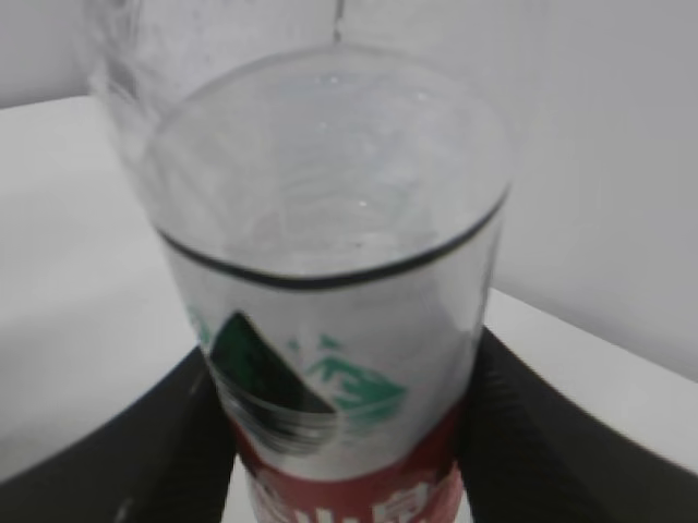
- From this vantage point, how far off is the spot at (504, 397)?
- Around 8.6 centimetres.
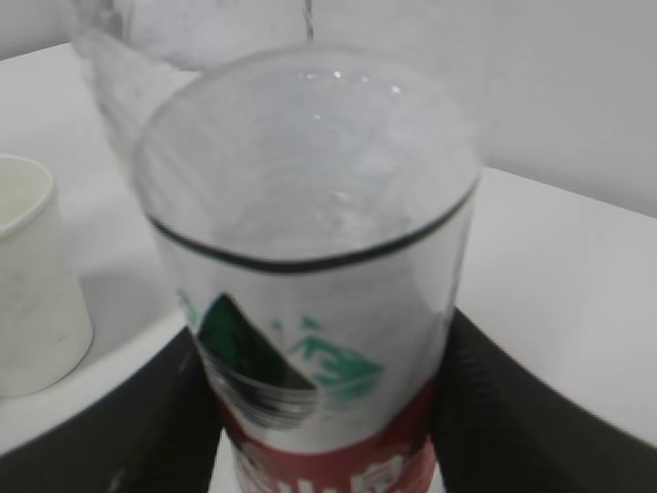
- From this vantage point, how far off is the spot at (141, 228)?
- Around 33.4 centimetres.
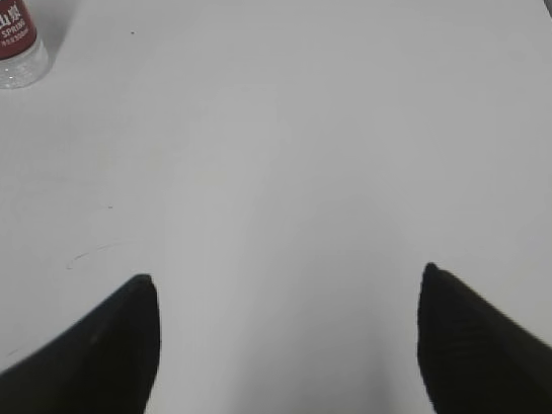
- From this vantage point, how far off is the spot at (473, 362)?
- Around 9.0 centimetres.
